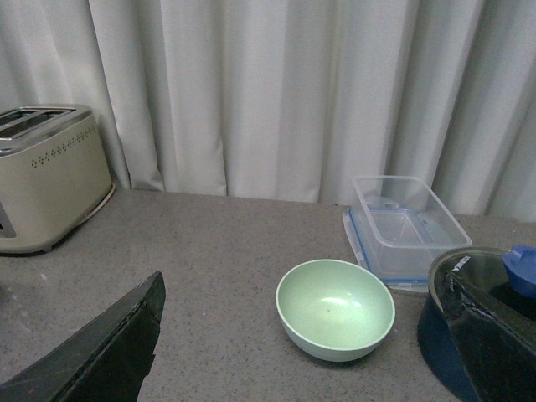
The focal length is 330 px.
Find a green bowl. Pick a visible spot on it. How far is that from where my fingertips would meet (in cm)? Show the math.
Where the fingertips would meet: at (294, 280), depth ≈ 10.0 cm
Green bowl: at (336, 309), depth ≈ 43.1 cm
Ahead = object depth − fingertip depth = 43.1 − 10.0 = 33.1 cm
Right of the fingertips ≈ 8.0 cm
Down from the fingertips ≈ 11.3 cm
Straight-line distance = √(ahead² + right² + down²) = √(33.1² + 8.0² + 11.3²) = 35.9 cm
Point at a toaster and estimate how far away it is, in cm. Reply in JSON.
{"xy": [54, 173], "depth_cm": 53.1}
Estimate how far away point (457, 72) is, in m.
0.527
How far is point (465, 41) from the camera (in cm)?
50.5
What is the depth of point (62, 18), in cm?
54.4
